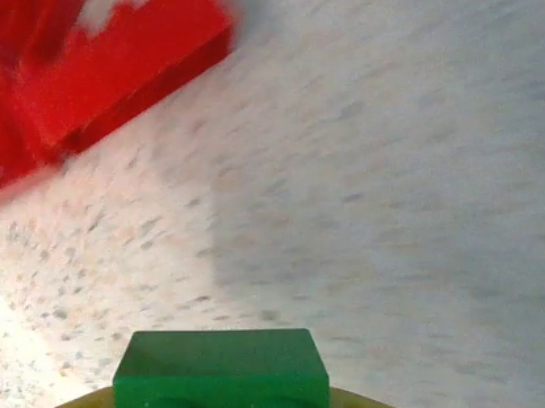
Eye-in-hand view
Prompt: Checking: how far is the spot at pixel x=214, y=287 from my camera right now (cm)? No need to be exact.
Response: 17

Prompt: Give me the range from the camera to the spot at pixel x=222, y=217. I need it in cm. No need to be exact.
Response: 17

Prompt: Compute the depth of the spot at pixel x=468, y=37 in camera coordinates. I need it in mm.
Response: 182

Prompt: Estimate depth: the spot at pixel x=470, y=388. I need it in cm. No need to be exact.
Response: 18

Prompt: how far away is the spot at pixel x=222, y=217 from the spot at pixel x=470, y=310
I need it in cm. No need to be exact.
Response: 9

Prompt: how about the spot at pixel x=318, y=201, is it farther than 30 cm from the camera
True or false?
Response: false

